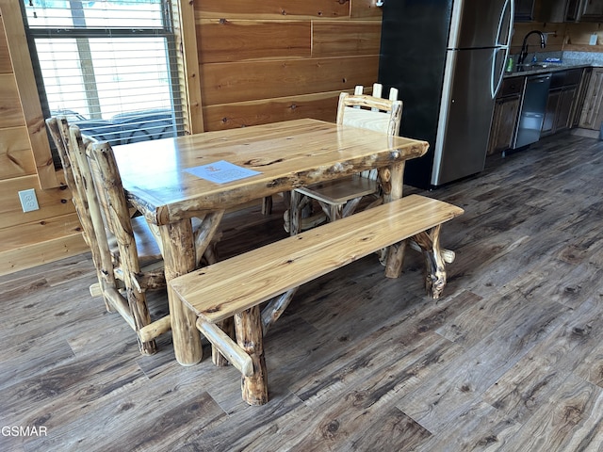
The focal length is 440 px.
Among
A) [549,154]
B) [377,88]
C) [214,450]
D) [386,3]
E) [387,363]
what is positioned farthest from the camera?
[549,154]

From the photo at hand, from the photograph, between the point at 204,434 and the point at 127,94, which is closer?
the point at 204,434

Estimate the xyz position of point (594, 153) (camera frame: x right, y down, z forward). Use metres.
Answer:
(3.38, -0.84, 5.03)

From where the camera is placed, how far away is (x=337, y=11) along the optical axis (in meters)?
3.63

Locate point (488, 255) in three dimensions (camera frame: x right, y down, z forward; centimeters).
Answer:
(118, 19, 275)

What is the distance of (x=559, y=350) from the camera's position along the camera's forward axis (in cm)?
193

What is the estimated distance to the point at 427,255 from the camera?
2301 mm

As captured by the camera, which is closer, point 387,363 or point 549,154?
point 387,363

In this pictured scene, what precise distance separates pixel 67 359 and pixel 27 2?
186 cm

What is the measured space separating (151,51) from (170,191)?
63.2 inches

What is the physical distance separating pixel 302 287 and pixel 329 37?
2285mm

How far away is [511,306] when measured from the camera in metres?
2.24

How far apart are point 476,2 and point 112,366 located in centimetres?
351

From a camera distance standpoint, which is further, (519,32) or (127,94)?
(519,32)

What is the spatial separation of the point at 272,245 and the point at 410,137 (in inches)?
97.8

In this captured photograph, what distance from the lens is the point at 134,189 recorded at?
1.65 m

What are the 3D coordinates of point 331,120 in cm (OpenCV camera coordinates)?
(27, -95, 391)

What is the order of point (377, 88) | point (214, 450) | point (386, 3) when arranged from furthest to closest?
1. point (386, 3)
2. point (377, 88)
3. point (214, 450)

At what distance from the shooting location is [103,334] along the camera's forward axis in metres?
2.04

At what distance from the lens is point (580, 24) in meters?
5.89

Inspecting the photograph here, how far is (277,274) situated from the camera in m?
1.64

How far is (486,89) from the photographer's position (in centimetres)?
386

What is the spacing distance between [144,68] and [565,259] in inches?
115
